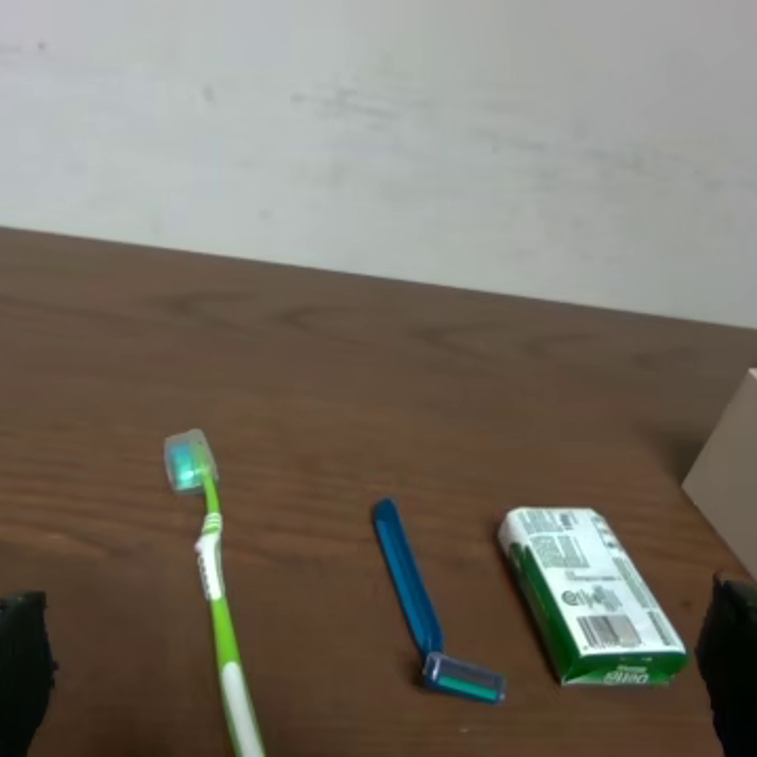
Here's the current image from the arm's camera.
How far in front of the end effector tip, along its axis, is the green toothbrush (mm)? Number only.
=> 219
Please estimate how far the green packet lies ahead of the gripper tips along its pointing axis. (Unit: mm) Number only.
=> 138
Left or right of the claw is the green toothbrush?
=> left
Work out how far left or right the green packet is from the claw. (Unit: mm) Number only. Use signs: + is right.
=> 106
